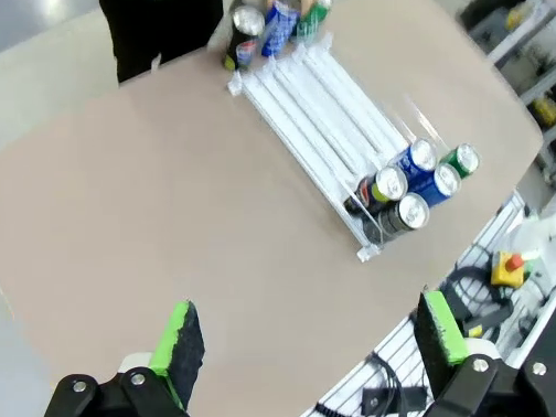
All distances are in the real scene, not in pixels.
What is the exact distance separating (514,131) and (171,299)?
0.879m

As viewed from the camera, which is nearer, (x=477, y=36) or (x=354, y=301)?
(x=354, y=301)

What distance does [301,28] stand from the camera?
0.695m

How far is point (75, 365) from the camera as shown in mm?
476

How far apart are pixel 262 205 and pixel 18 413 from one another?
121.5cm

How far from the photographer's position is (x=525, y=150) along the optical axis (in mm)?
868

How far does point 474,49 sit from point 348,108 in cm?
52.6

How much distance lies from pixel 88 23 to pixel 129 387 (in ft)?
6.420

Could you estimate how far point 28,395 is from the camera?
1.085 meters

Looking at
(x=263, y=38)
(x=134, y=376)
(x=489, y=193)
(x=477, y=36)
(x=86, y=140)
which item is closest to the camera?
(x=134, y=376)

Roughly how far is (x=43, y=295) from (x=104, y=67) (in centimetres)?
136.0

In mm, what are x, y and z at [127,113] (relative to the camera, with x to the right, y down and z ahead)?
(-244, -153, 603)

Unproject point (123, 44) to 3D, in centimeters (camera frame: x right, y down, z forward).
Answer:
(-42.0, -43.9, 96.0)

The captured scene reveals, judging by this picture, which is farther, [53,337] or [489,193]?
[489,193]

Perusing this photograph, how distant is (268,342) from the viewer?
56.3cm

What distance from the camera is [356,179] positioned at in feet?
2.226

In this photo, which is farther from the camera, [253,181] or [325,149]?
[325,149]

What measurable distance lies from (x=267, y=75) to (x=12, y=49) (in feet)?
4.903

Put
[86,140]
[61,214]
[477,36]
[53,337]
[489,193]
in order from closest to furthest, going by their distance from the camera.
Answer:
[53,337] < [61,214] < [86,140] < [489,193] < [477,36]

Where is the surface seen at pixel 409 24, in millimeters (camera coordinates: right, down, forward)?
(329, -454, 884)

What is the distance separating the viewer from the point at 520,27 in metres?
1.680

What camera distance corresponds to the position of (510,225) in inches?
37.99

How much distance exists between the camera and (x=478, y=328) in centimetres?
78.2
